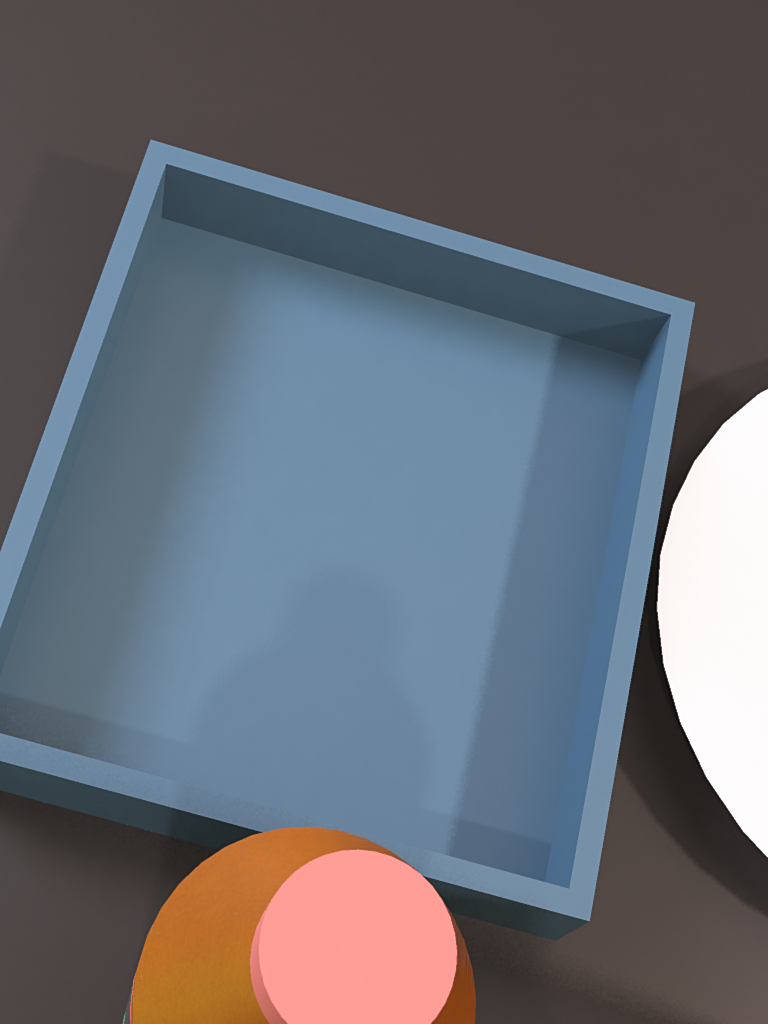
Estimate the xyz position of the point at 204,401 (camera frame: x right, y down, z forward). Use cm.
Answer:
(-5.3, -3.3, 48.1)

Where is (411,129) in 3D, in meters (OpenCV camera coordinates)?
(0.009, -0.127, 0.538)

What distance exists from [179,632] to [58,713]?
0.131ft

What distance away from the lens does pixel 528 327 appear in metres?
0.511

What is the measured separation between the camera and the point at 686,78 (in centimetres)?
56.8

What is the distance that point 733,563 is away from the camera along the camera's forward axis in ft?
1.578

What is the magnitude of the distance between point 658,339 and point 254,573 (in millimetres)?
144

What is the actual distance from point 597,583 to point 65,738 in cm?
16.1

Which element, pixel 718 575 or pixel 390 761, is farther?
pixel 718 575

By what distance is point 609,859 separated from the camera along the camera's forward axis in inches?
17.71

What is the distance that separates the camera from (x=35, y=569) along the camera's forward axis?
1.467 ft

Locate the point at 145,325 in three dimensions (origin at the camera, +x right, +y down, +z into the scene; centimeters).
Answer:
(-7.2, -5.6, 48.7)

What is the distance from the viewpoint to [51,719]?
43.5cm

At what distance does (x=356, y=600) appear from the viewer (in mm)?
464

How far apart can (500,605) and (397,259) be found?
0.111 meters

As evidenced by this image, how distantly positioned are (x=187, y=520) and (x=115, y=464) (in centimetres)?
2.7

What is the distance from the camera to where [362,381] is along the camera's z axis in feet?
1.617

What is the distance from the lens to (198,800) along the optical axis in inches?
15.92

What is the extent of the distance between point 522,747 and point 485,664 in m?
0.026

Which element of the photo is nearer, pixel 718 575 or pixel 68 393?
pixel 68 393
